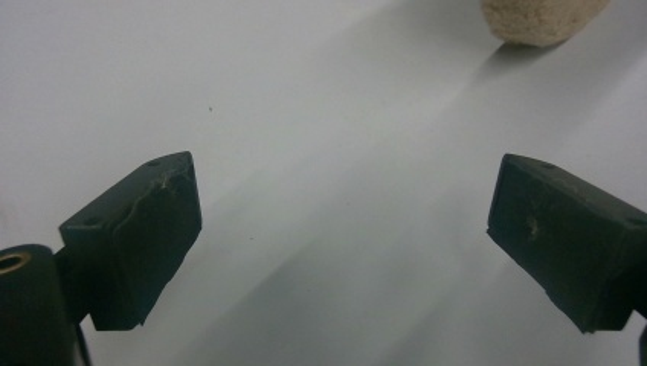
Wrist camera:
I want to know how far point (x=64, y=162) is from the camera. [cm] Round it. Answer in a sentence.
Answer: The distance between the lens and point (x=64, y=162) is 16 centimetres.
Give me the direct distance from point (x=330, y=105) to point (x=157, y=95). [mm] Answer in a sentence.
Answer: Going straight from point (x=330, y=105) to point (x=157, y=95) covers 97 millimetres.
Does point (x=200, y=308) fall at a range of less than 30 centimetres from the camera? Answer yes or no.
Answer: Yes
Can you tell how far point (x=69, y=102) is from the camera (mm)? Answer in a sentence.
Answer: The estimated depth of point (x=69, y=102) from the camera is 185 millimetres.
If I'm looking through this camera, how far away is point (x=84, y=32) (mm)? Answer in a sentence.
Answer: In camera coordinates, point (x=84, y=32) has a depth of 229 millimetres.
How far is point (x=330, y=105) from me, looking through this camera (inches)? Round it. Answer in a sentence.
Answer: The distance between the lens and point (x=330, y=105) is 7 inches.
